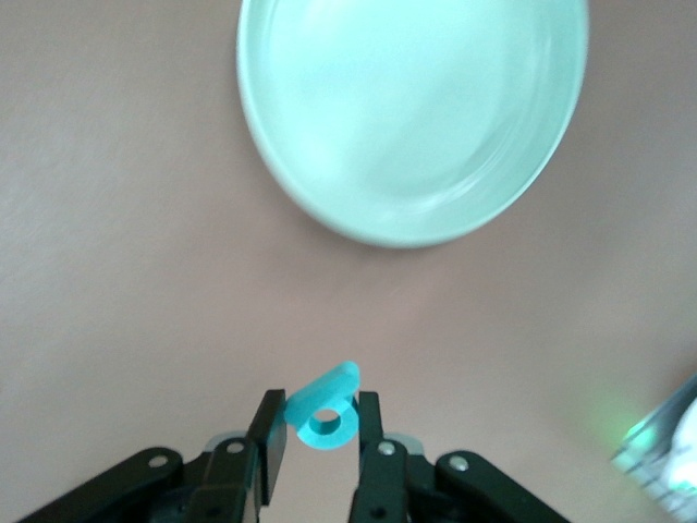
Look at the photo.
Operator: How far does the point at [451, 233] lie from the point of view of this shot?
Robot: Approximately 27.0 centimetres.
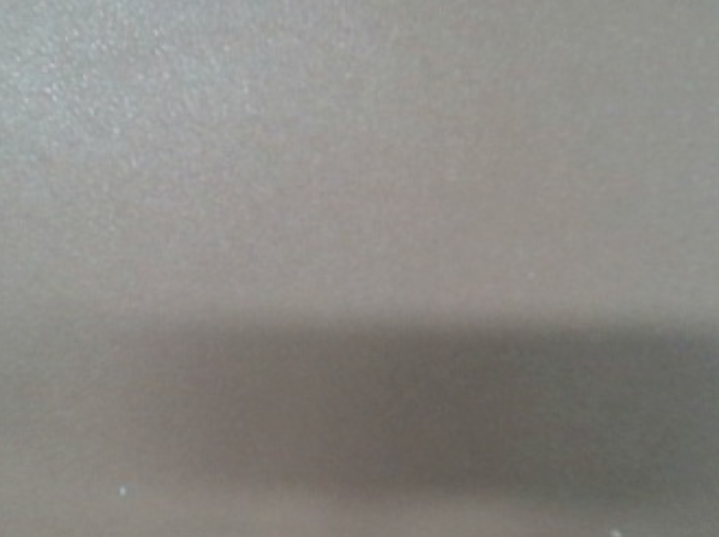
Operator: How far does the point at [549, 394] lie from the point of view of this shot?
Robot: Approximately 15.2 centimetres.
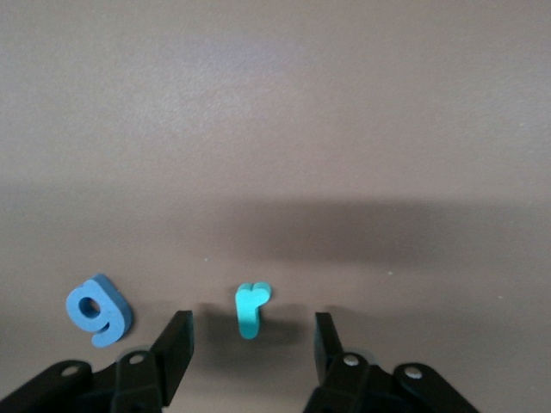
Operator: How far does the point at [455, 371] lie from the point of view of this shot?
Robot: Approximately 16.7 centimetres.
